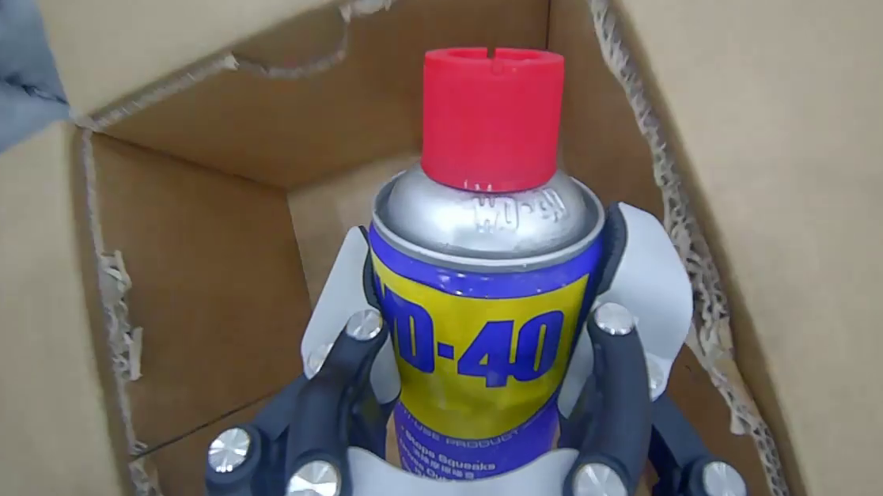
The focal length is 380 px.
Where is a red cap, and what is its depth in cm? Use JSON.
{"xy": [490, 116], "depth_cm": 7.8}
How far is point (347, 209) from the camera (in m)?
0.300
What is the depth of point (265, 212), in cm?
27.6
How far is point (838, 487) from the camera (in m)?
0.095
